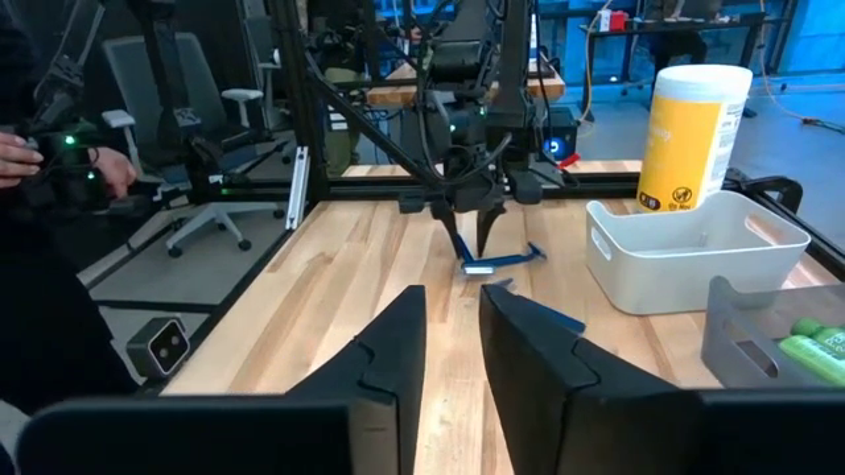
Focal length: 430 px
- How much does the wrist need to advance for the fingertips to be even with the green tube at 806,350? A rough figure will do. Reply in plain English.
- For the fingertips to be even with the green tube at 806,350, the arm must advance 22 cm.
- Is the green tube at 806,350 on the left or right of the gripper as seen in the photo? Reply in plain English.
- In this image, the green tube at 806,350 sits on the gripper's right.
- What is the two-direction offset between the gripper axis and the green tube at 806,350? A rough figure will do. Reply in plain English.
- The in-plane displacement from the gripper axis to the green tube at 806,350 amounts to 32 cm to the right and 17 cm down.
